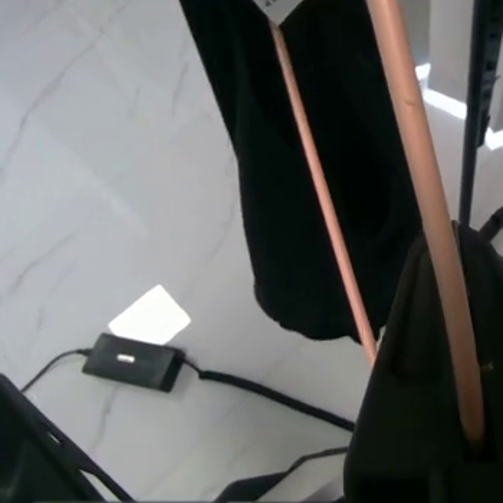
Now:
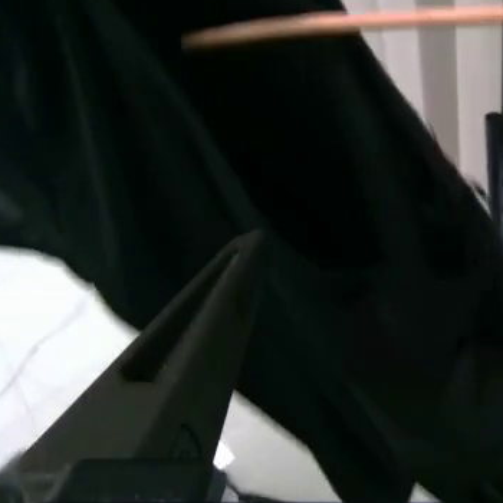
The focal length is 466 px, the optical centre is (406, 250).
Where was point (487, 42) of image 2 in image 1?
out of view
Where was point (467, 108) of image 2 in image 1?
out of view
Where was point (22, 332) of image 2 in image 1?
out of view
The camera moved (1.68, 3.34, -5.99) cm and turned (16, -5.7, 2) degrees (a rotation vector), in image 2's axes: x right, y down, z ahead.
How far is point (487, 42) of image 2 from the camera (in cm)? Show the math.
Same point in image 1: out of view, so can't triangulate
Depth by eye ≈ 106.4 cm
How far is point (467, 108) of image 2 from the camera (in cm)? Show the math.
Same point in image 1: out of view, so can't triangulate
Depth by eye ≈ 122.9 cm
